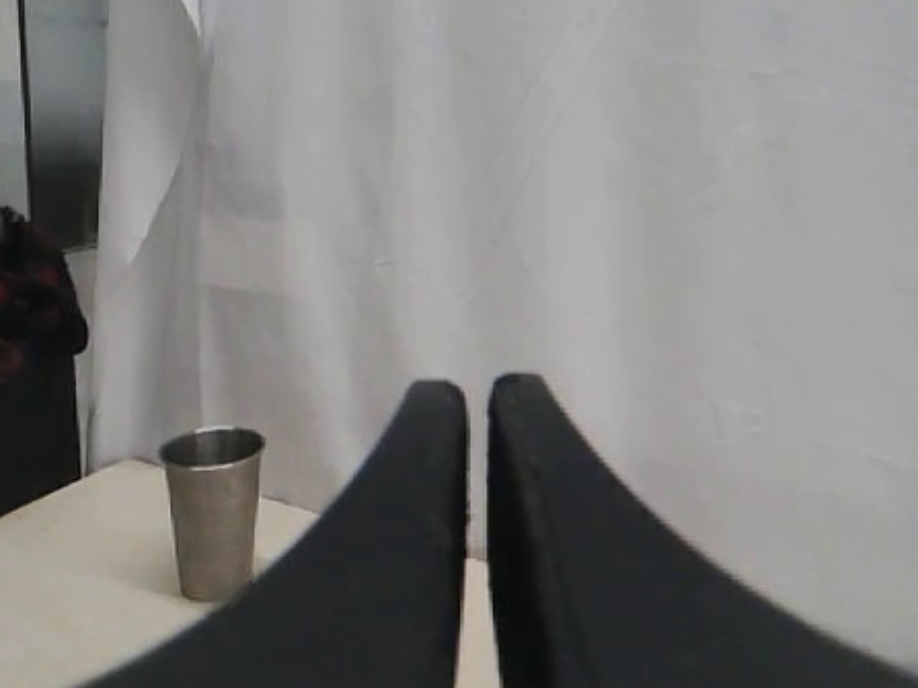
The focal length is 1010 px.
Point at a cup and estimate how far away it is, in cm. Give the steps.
Position in the image: (212, 512)
Opposite edges: (171, 515), (257, 515)
Size in pixels = 257 − 171 = 86 px
True size ≈ 7.2 cm
Distance from the camera = focal length × true size ÷ size in pixels = 1010 × 7.2 ÷ 86 = 84.6 cm
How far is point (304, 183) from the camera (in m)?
0.995
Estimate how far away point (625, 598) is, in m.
0.069
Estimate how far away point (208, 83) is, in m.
1.043
